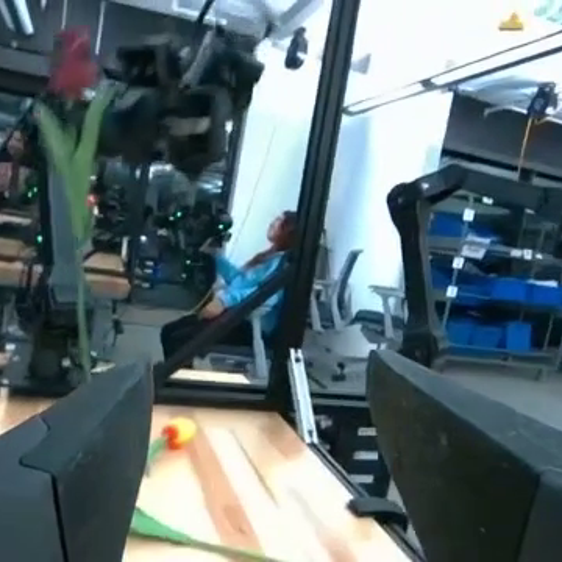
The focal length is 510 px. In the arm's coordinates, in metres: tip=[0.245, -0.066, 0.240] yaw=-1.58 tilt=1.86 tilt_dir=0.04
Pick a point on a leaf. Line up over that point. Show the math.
Leaf: at (147, 528)
Going straight down, the gripper lands: below the image
Offset right in the image: about -0.035 m
Offset up in the image: about 0.336 m
Image right, in the arm's axes = (cos(yaw), sin(yaw)) = (cos(-1.58), sin(-1.58)) = (-0.009, -1.000)
Image up, in the arm's axes = (-sin(yaw), cos(yaw)) = (1.000, -0.009)
Move = offset right * image right + offset up * image up = -0.035 * (-0.009, -1.000) + 0.336 * (1.000, -0.009) = (0.336, 0.032) m
New position = tip + move = (0.245, -0.066) + (0.336, 0.032) = (0.581, -0.034) m
Distance to move = sqrt(0.336^2 + 0.032^2) = 0.338 m
Lined up before the move (within 0.02 m)? 0.338 >= 0.02, so no
